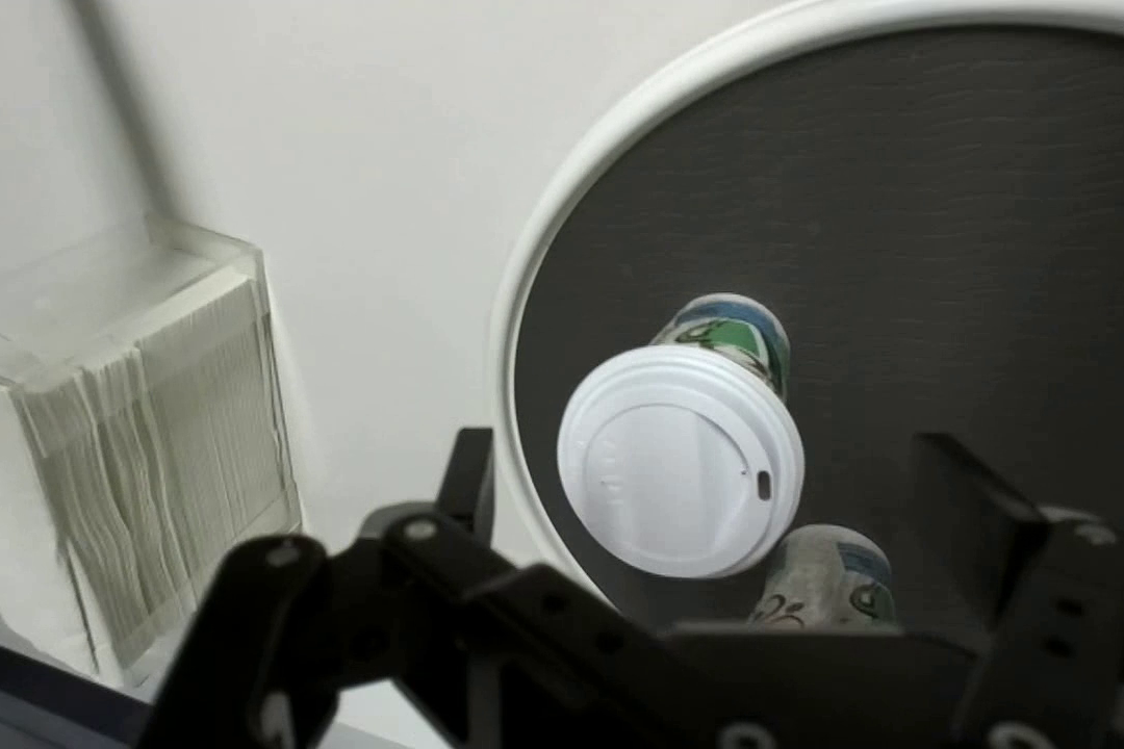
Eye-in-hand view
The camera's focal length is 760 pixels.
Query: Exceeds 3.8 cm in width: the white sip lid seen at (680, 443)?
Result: Yes
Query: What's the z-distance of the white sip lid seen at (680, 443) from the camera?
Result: 0.266 m
